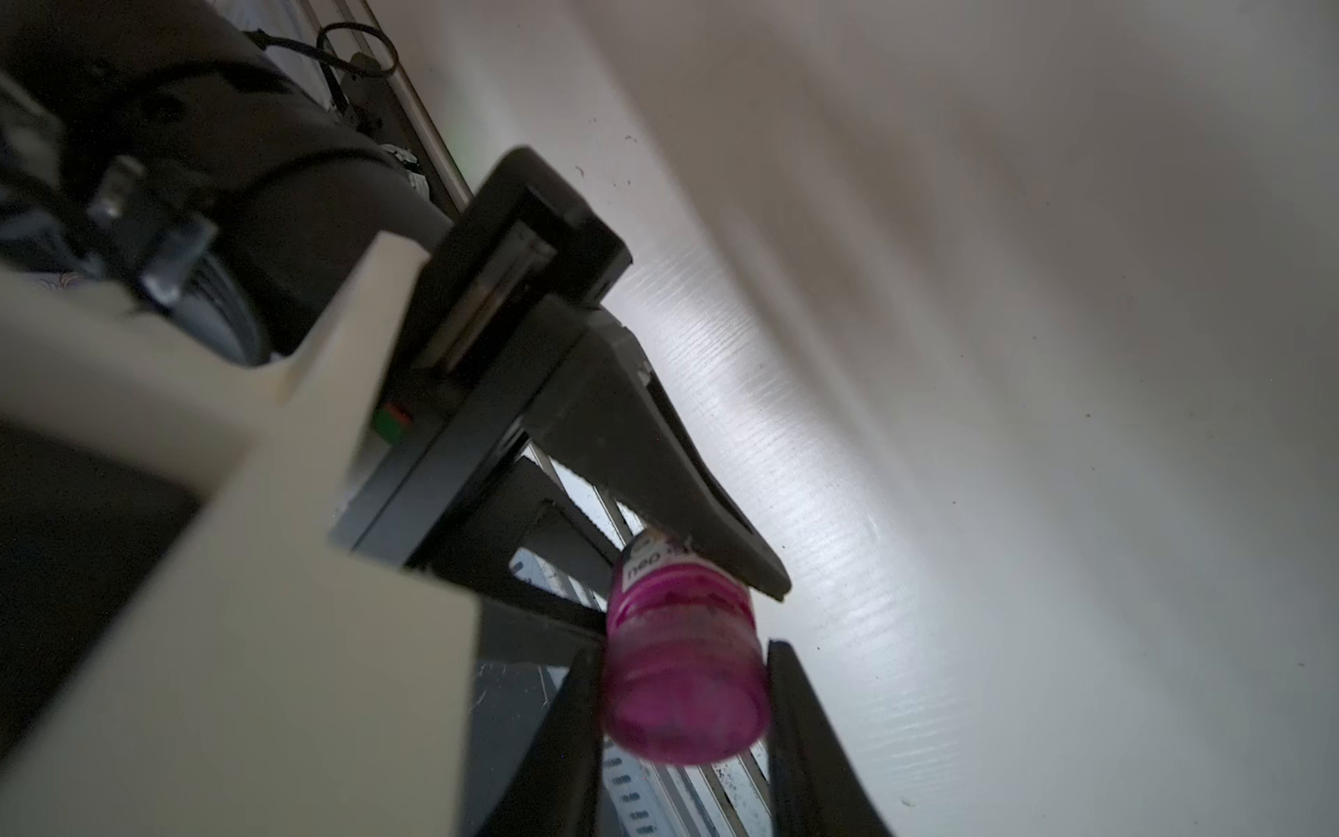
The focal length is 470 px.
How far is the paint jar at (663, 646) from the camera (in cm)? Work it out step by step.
Actual size ~ 2.8 cm
Endpoints: (607, 644), (761, 651)
Size in pixels = sqrt((761 - 607)**2 + (651 - 644)**2) = 154 px
Distance = focal length * actual size / size in pixels = 470 * 2.8 / 154 = 8.5 cm
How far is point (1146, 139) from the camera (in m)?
0.153
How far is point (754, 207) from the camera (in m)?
0.211
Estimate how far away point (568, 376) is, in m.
0.086
